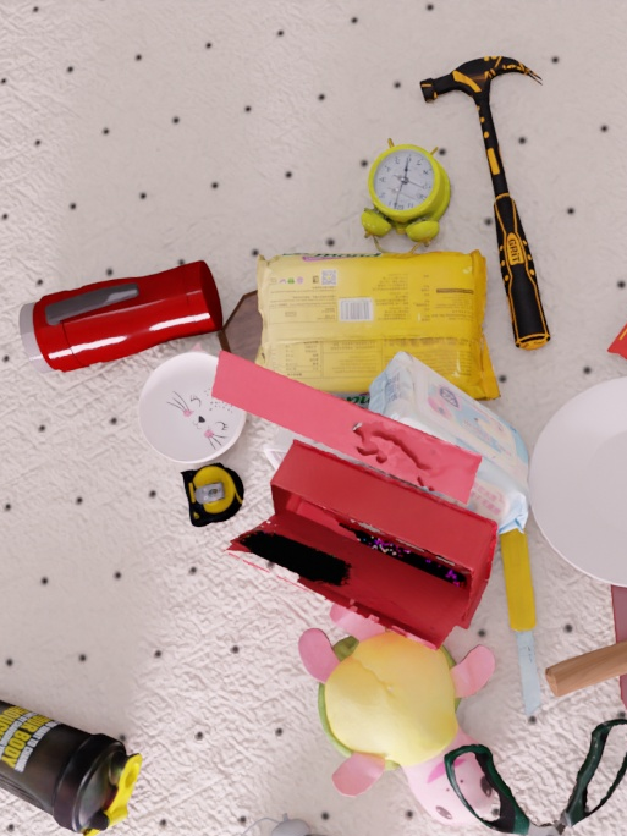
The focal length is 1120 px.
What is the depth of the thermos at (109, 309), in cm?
116.8
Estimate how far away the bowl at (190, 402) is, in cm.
116.2
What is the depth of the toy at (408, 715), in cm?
105.3
